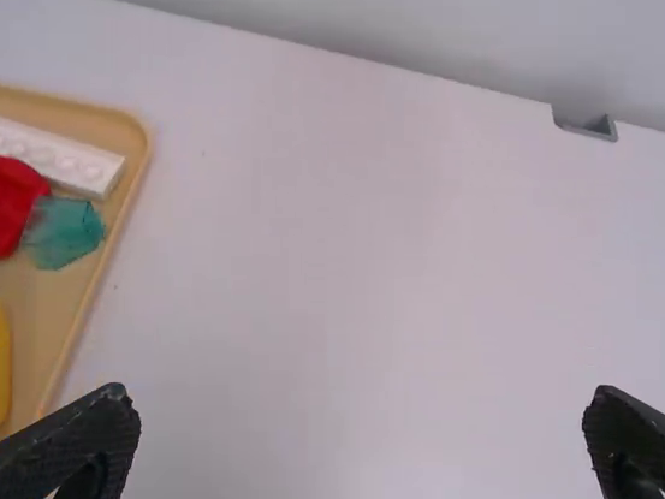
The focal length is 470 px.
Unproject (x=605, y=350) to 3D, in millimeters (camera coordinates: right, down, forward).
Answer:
(194, 72, 324)

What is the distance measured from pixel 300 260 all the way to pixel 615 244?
258 mm

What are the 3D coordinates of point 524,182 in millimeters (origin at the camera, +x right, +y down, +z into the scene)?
(162, -57, 386)

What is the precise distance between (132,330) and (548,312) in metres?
0.278

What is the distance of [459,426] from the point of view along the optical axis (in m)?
0.284

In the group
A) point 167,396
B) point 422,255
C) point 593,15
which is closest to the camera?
point 167,396

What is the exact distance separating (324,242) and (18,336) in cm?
18.7

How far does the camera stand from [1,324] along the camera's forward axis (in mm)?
253

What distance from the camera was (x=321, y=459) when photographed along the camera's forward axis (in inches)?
10.39

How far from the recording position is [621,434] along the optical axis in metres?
0.081

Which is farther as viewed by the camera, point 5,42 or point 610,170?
point 610,170

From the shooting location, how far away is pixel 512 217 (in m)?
0.367

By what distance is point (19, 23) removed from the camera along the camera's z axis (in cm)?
37.5

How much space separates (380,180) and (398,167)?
0.070ft

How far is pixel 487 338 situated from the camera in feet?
1.030

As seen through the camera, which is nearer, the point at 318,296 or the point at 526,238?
the point at 318,296

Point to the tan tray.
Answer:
(64,310)

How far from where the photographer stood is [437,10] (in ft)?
1.320
